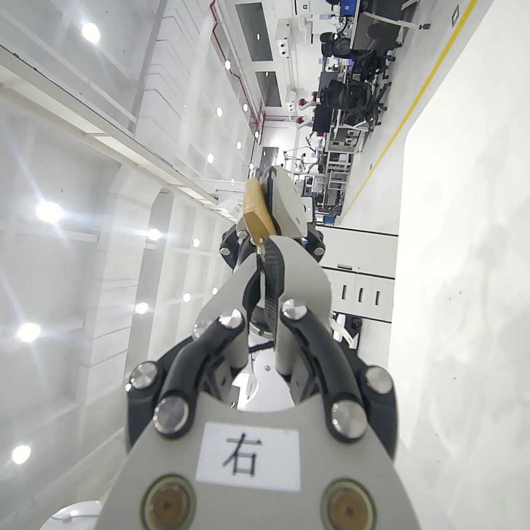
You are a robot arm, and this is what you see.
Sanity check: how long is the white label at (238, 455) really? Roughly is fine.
It comes to about 0.02 m.

